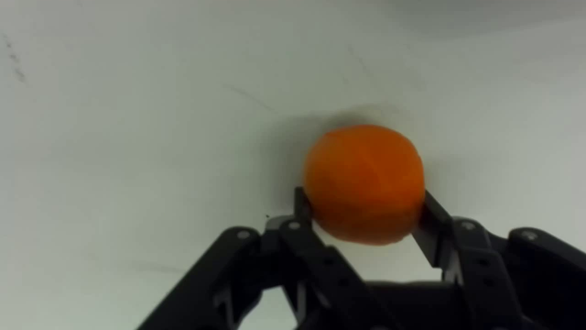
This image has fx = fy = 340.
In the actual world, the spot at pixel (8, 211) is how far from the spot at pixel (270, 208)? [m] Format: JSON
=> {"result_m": 0.150}
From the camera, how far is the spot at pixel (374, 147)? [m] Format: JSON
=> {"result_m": 0.146}
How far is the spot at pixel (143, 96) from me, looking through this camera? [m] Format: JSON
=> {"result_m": 0.179}
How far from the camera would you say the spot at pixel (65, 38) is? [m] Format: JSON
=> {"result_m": 0.176}
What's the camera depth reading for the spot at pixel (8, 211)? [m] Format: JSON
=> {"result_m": 0.191}
